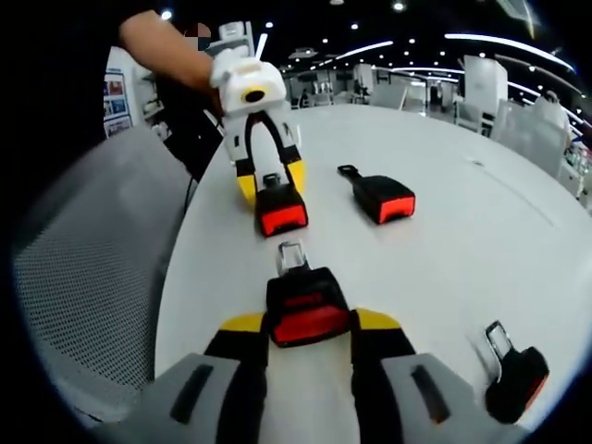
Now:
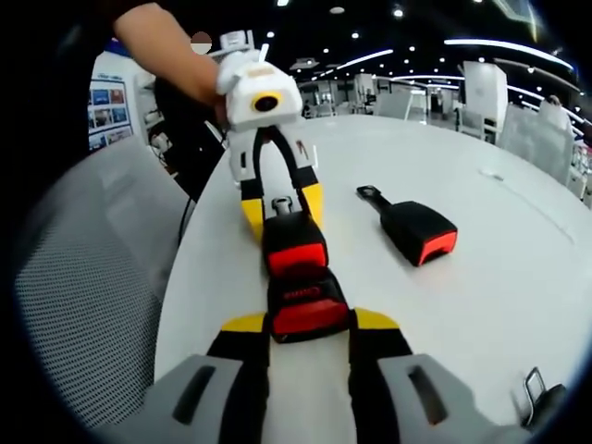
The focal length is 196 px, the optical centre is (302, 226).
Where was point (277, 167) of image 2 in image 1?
[270, 152]
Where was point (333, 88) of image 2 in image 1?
[332, 77]
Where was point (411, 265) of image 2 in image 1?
[373, 223]
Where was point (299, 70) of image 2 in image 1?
[297, 60]
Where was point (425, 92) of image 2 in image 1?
[424, 84]
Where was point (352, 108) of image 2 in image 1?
[351, 98]
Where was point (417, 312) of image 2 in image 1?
[377, 259]
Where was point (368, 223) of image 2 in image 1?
[344, 195]
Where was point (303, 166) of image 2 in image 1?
[289, 145]
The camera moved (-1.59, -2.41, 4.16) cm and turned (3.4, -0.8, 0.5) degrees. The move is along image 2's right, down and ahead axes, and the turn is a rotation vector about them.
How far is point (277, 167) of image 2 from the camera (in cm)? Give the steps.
Match in image 1: (270, 152)
Lens distortion: small
Without the rotation = (270, 152) rotated by (-3.4, 0.8, -0.5) degrees = (273, 165)
Parallax in x = 273 − 277 = -4 px, too small to triangulate
Estimated depth ≈ 42.0 cm
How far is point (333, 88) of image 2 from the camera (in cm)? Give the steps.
Match in image 1: (332, 77)
Lens distortion: too large to triangulate
Estimated depth ≈ 508.3 cm
